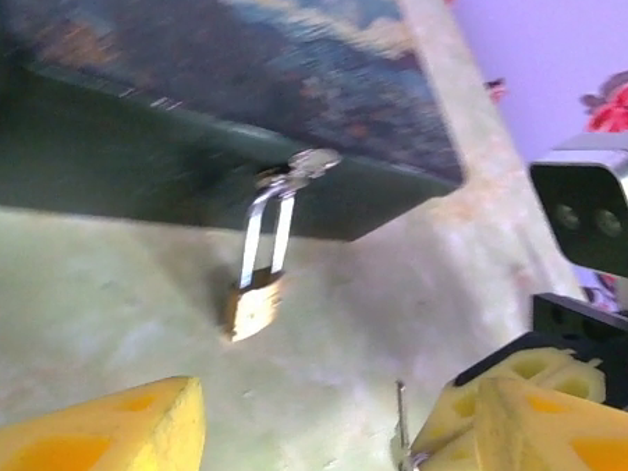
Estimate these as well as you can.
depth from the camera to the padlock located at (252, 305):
0.249 m.
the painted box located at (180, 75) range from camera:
0.177 m.
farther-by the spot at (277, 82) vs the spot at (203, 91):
0.032 m.
